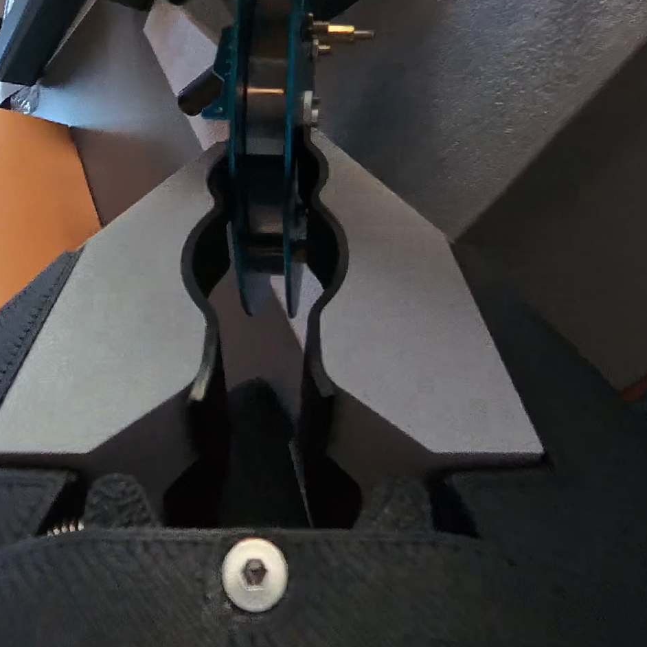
Operator: How far is pixel (460,131) away from pixel (641,292)? In centimetres, please.
Robot: 7.1 cm
Operator: Taking 20 cm as the threshold, is pixel (201,409) beyond it from the camera? Yes or no?
Robot: no
Operator: please estimate depth for pixel (641,292)
In centimetres, please.
Robot: 15.2 cm
Operator: Report the depth value at pixel (428,170). In centimetres, please.
Robot: 19.1 cm
Operator: Which of pixel (460,131) and pixel (354,615) is at the front, depth-wise?
Robot: pixel (354,615)
